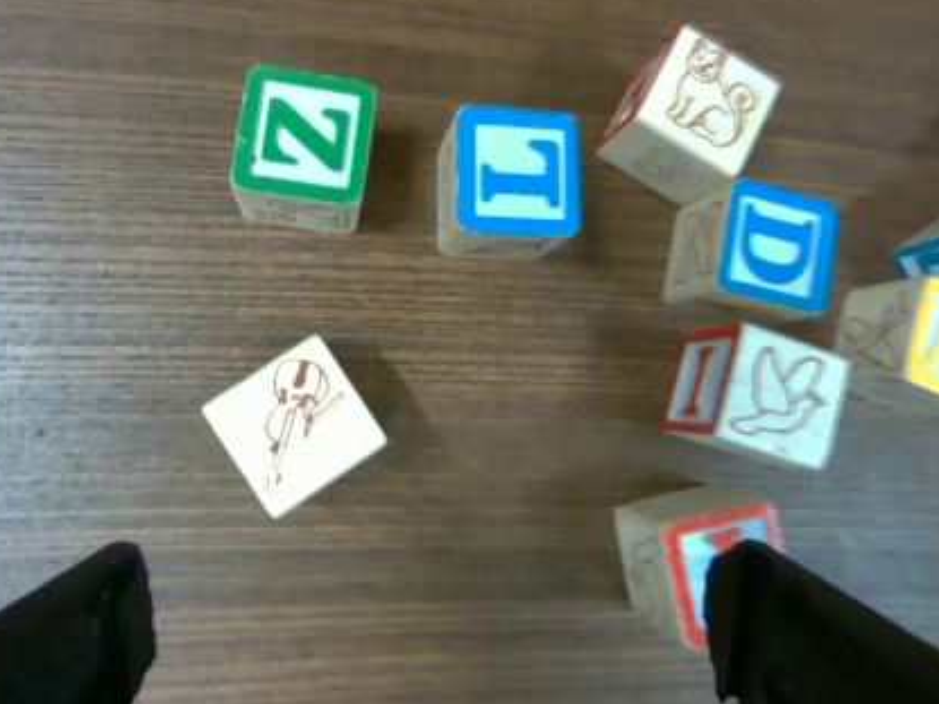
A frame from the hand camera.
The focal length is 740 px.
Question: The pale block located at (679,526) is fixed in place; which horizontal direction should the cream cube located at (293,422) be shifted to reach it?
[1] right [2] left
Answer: [1]

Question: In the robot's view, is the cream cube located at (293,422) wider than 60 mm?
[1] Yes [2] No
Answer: [2]

